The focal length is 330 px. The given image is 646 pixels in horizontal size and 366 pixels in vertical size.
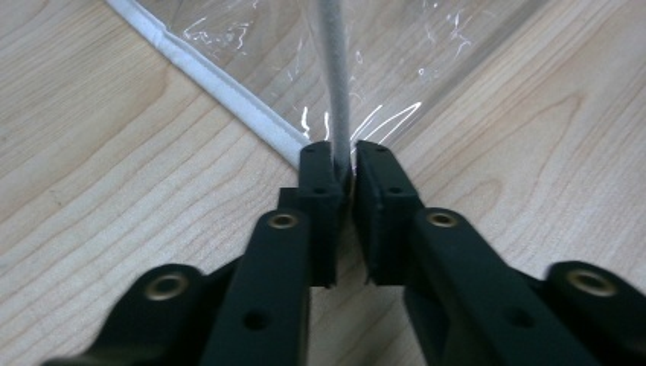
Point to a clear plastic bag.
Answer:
[332, 84]

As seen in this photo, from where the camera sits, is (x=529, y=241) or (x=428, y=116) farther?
(x=428, y=116)

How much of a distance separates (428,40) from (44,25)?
184 millimetres

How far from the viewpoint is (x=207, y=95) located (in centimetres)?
13.6

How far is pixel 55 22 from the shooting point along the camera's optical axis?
0.533ft

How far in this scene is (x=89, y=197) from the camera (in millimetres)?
121

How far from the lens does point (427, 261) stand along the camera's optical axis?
67 millimetres

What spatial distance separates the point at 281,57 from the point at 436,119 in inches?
2.75

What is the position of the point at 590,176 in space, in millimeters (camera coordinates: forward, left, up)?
(109, -89, 2)

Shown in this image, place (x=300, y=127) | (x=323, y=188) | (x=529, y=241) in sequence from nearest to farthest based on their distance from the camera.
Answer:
(x=323, y=188), (x=529, y=241), (x=300, y=127)

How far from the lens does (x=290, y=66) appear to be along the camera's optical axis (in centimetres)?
13.9

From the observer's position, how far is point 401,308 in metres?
0.098

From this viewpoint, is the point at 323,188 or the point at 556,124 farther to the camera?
the point at 556,124

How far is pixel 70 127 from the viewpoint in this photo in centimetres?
13.5

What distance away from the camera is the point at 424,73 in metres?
0.131

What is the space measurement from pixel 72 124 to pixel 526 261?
177 millimetres

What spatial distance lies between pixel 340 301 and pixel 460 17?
0.417 ft

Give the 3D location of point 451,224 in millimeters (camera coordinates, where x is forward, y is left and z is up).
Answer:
(74, -29, -9)
